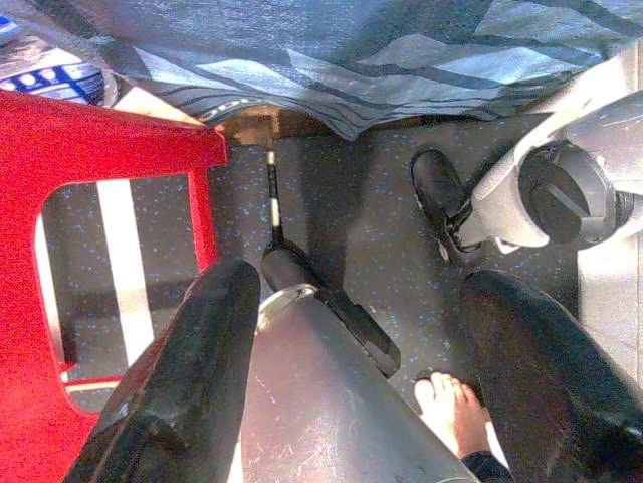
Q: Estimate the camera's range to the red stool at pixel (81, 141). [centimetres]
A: About 29.6 centimetres.
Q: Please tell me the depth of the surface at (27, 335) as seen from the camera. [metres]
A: About 0.267 metres.
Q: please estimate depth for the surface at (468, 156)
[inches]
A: About 26.0 inches.
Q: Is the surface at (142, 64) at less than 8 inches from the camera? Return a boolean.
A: False
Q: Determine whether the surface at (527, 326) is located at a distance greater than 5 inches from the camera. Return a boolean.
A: False
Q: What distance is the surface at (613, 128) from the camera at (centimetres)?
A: About 25.2 centimetres.
